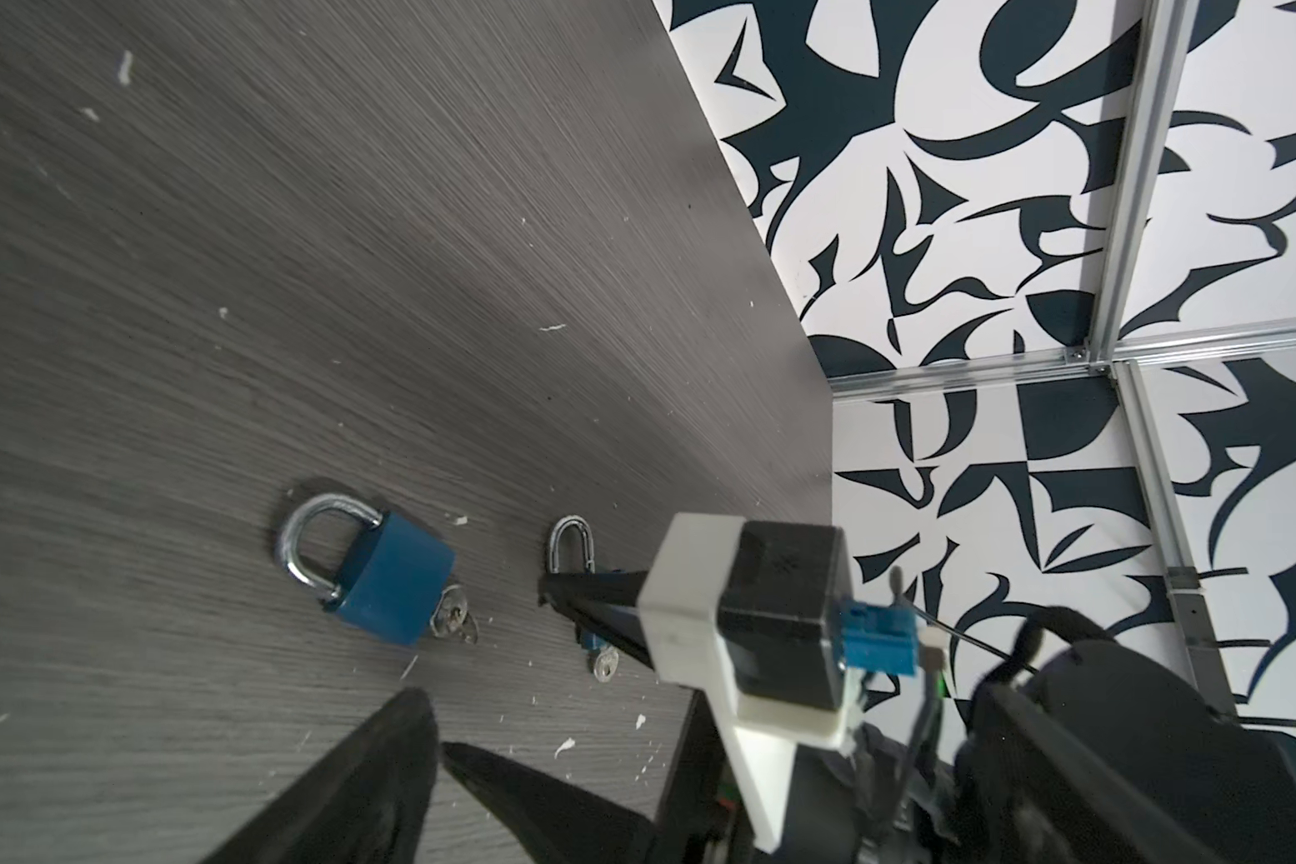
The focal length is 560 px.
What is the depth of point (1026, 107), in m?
0.588
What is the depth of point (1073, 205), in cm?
67.9
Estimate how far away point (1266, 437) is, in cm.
75.9
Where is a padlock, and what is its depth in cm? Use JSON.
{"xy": [387, 587], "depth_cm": 20.5}
